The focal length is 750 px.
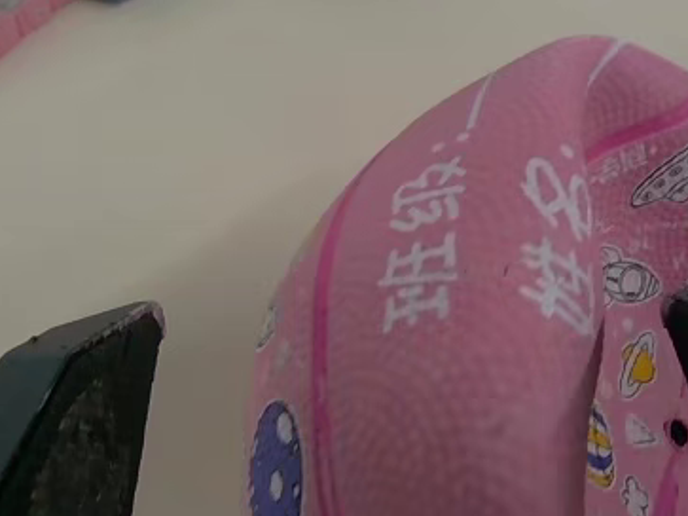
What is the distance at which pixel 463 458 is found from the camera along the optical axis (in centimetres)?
6.8

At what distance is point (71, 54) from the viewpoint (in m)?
0.382

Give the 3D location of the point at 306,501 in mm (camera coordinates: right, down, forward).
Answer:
(-4, 28, 87)

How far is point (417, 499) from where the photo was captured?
0.232 ft

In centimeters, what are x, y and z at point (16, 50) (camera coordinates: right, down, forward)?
(-16.9, -10.7, 38.2)

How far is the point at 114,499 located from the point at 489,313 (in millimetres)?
46

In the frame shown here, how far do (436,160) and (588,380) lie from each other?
34mm

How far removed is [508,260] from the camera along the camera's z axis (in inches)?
3.34

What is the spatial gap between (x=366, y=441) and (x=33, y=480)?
32 millimetres

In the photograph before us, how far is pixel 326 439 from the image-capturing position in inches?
3.30

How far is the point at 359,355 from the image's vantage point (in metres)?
0.083

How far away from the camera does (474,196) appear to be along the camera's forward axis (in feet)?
0.304

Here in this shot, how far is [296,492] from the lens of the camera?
0.090m

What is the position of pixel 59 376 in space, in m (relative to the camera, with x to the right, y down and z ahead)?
(-0.027, 0.011, 0.071)

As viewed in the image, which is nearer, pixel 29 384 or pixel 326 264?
pixel 29 384

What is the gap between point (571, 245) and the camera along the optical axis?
89mm

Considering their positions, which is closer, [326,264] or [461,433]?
[461,433]

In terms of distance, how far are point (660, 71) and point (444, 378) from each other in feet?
0.277

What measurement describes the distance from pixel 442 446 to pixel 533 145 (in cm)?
4.5

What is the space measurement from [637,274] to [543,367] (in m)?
0.083
